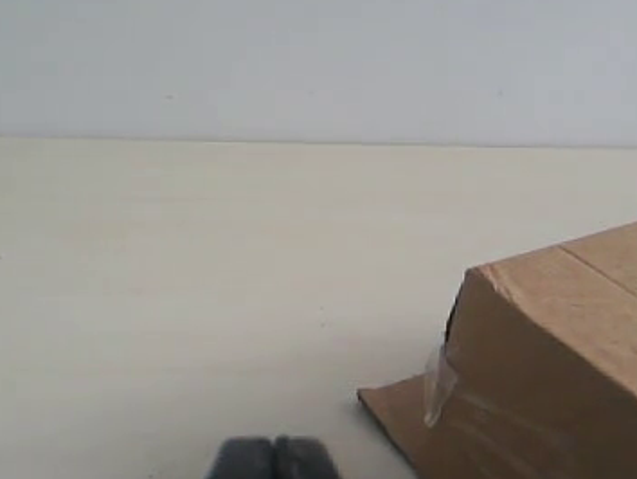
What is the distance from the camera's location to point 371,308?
49.8 centimetres

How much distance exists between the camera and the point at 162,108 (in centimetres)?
67.5

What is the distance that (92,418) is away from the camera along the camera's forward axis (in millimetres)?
400

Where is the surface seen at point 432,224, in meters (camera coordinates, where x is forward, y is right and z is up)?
(0.596, 0.076, 0.010)

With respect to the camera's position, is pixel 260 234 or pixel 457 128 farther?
pixel 457 128

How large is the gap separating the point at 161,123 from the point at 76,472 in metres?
0.365

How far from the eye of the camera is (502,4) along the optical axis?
26.00 inches

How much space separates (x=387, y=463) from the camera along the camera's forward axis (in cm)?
38.9

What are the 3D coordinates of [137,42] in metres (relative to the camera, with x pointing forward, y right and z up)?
(0.643, -0.131, 0.143)

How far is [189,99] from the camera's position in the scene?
0.673 m

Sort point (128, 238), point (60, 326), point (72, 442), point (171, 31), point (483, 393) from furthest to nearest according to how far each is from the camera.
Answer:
point (171, 31) → point (128, 238) → point (60, 326) → point (72, 442) → point (483, 393)

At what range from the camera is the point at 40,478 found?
365mm

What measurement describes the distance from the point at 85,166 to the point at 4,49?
0.102m

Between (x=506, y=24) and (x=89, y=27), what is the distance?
0.305m

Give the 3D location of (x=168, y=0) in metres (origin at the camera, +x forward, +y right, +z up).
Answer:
(0.628, -0.106, 0.168)

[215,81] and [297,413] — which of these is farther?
[215,81]

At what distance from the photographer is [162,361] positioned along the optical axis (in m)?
0.442

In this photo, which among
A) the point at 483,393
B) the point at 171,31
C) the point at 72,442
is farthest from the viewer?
the point at 171,31

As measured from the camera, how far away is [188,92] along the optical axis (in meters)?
0.670

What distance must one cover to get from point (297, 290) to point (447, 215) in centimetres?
14.8

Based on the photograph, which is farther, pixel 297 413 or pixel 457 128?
pixel 457 128

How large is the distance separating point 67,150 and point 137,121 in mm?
58

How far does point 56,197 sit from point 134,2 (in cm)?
15.0
